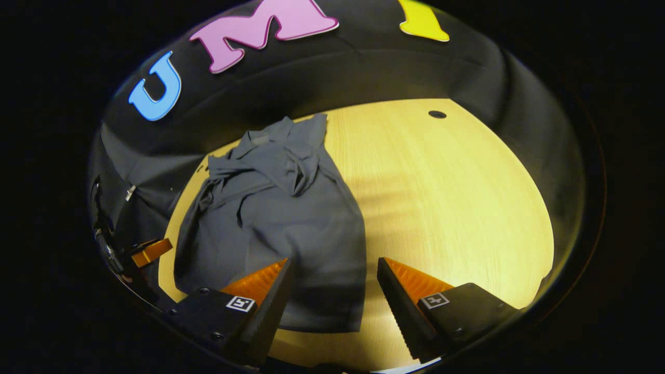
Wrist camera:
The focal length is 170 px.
### distance from camera to the spot at pixel column 194, row 230?
About 304 millimeters

### How far back from the lens is the spot at pixel column 354, row 256?
About 208 millimeters

### I need to know if the spot at pixel column 342, row 310 is closer than 300 millimeters to the camera. Yes or no?
Yes

### Pick the farther one: the spot at pixel column 241, row 286 or the spot at pixel column 316, row 132.
The spot at pixel column 316, row 132

### how far past the spot at pixel column 380, row 170 is the spot at pixel column 323, row 85, depth-wise
About 96 millimeters

### How much distance lies between the spot at pixel column 194, row 230 and the spot at pixel column 323, row 85, point to point?
About 575 millimeters

### Please determine how far apart the spot at pixel column 380, row 170 and the spot at pixel column 354, row 256 are.
About 180 millimeters

